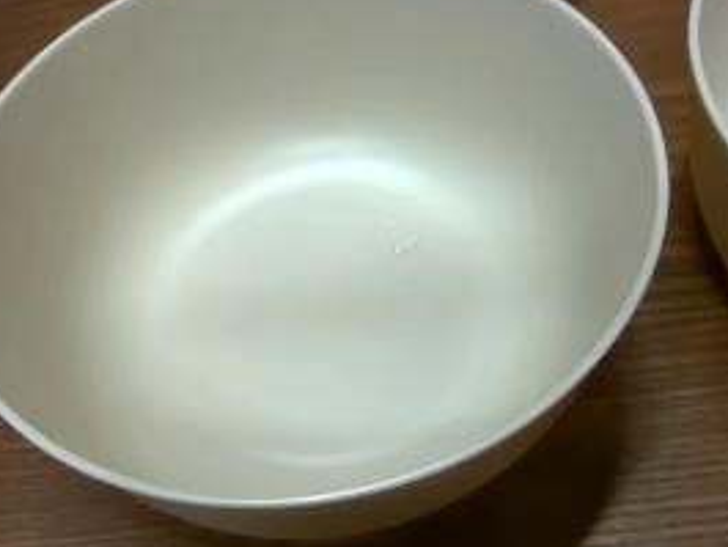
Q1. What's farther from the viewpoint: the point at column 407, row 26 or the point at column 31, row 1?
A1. the point at column 31, row 1

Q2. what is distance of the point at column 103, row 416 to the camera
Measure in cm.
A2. 22.1cm

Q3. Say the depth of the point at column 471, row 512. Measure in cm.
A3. 22.1cm

